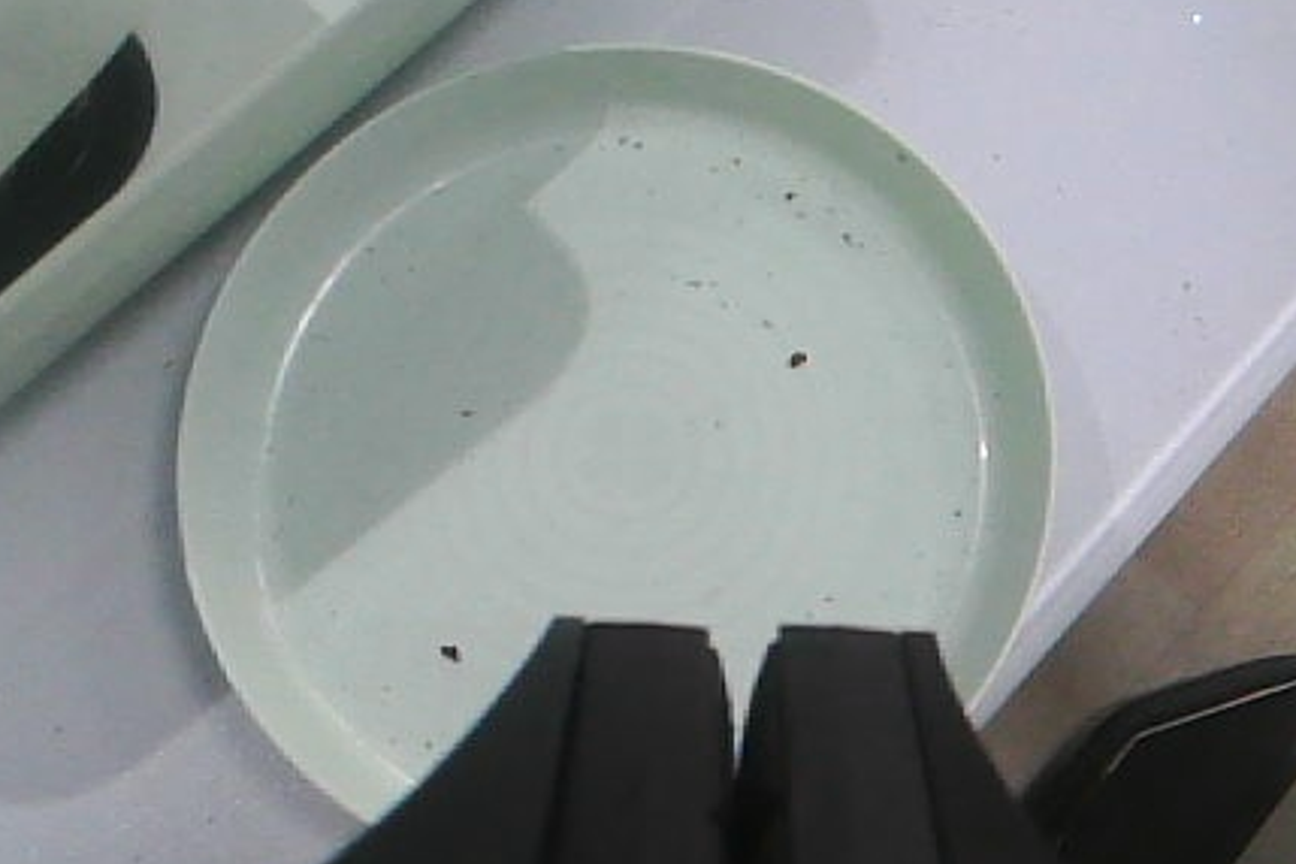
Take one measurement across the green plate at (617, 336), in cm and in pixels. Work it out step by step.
Real span ≈ 18.4 cm
Opposite edges: (178, 491), (1029, 323)
Span in the image = √((1029 − 178)² + (491 − 323)²) = 867 px
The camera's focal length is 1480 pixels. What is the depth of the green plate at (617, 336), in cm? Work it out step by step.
Depth = focal length × real span / span in the image = 1480 × 18.4 / 867 = 31.4 cm
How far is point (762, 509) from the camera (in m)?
0.324
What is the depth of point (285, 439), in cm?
32.6
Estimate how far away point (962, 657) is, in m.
0.310
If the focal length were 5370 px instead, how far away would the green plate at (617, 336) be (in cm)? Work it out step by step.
Depth = focal length × real span / span in the image = 5370 × 18.4 / 867 = 114.0 cm
